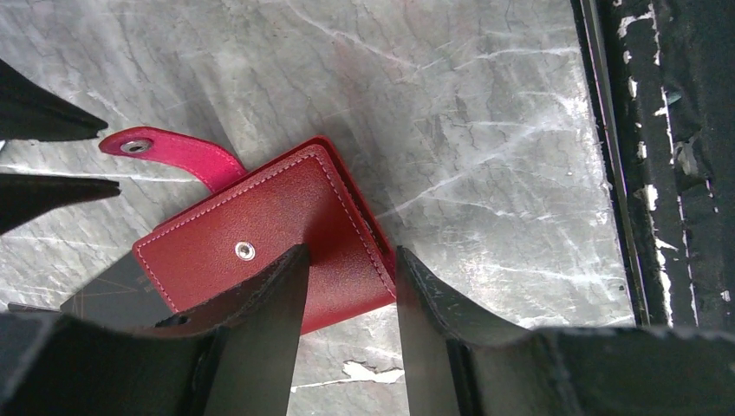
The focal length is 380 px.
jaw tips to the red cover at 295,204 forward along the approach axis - 12 millimeters
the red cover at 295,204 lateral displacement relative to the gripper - left by 21 millimeters
